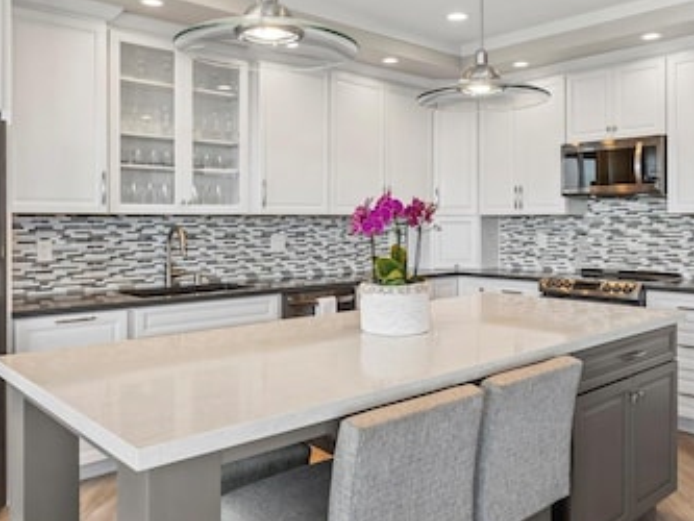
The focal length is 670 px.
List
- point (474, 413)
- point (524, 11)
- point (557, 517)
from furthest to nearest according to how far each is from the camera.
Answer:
point (524, 11) > point (557, 517) > point (474, 413)

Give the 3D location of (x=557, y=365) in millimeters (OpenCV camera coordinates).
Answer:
(615, 304, 1933)

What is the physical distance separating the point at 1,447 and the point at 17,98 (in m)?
1.66

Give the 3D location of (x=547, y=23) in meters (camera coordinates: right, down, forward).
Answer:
(1.39, -1.64, 4.47)

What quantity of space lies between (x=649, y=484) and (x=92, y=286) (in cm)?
311

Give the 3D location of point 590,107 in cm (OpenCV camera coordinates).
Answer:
(175, -110, 464)

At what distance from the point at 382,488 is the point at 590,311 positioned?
1672 millimetres

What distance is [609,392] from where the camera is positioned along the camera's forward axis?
243cm

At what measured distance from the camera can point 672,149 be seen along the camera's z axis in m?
4.22

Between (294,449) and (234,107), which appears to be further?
(234,107)

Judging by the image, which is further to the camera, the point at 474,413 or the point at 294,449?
the point at 294,449

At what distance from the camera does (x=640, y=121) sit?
4355 millimetres

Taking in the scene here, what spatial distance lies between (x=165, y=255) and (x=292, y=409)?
3031 mm

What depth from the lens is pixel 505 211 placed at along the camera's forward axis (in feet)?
17.1

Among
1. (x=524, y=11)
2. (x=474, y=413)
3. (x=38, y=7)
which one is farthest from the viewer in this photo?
(x=524, y=11)

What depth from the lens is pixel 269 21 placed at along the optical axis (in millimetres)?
1912

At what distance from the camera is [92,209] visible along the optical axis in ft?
12.1

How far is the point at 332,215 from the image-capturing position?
495cm

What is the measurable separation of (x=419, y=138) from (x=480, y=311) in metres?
2.75

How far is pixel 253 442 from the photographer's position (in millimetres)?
1436

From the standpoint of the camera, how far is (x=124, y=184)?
3.90 metres

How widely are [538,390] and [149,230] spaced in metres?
3.00

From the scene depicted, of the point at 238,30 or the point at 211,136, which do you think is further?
the point at 211,136
